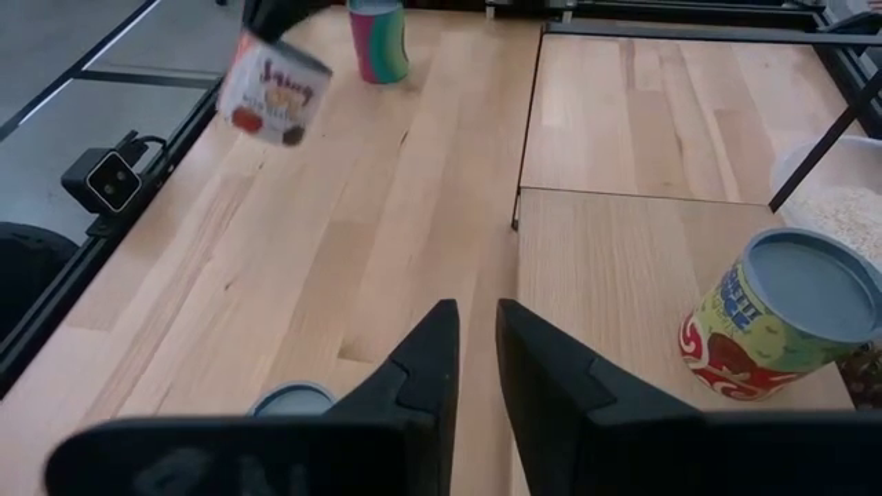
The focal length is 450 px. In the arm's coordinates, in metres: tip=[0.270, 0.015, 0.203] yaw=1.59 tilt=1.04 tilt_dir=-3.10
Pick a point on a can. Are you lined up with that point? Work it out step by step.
Can: pixel (273, 88)
Going straight down, the gripper lands at: (469, 488)
Offset right in the picture ≈ -0.121 m
Offset up in the picture ≈ 0.208 m
Picture right, in the arm's axes = (cos(yaw), sin(yaw)) = (cos(1.59), sin(1.59)) = (-0.019, 1.000)
Picture up, in the arm's axes = (-sin(yaw), cos(yaw)) = (-1.000, -0.019)
Move = offset right * picture right + offset up * picture up = -0.121 * (-0.019, 1.000) + 0.208 * (-1.000, -0.019) = (-0.206, -0.125) m
Goal = tip + move = (0.270, 0.015) + (-0.206, -0.125) = (0.064, -0.110) m
Length of the move = sqrt((-0.206)^2 + (-0.125)^2) = 0.241 m
Lined up (within 0.02 m)? 0.241 >= 0.02, so no
